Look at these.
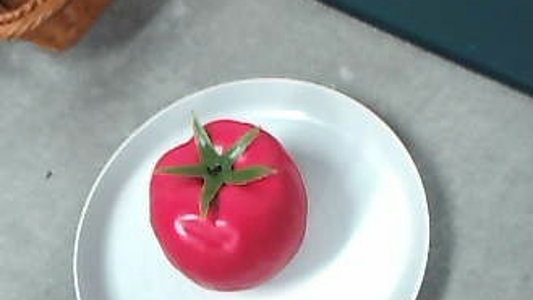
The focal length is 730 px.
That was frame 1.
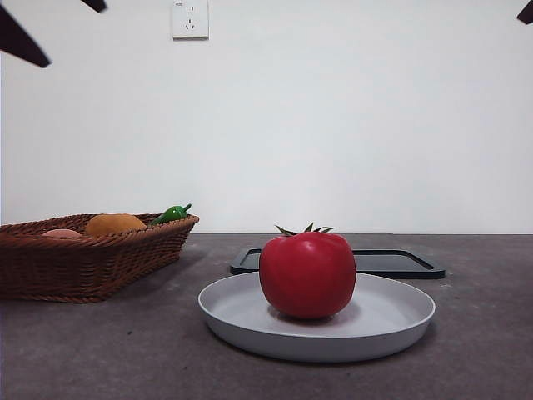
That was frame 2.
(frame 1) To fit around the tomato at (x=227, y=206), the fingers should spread 7.5 centimeters.
